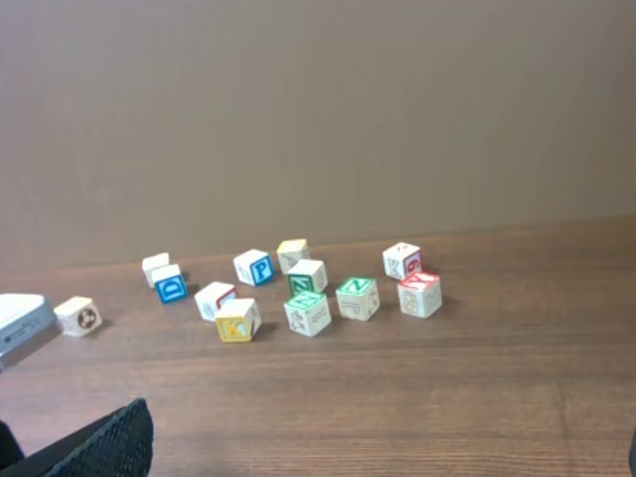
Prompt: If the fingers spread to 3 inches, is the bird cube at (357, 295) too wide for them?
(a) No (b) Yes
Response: (a) No

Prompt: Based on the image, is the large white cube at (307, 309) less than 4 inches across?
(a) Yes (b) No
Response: (a) Yes

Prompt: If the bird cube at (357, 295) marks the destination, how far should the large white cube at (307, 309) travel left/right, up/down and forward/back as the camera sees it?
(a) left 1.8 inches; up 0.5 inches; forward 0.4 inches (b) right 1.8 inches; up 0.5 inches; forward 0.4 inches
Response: (b) right 1.8 inches; up 0.5 inches; forward 0.4 inches

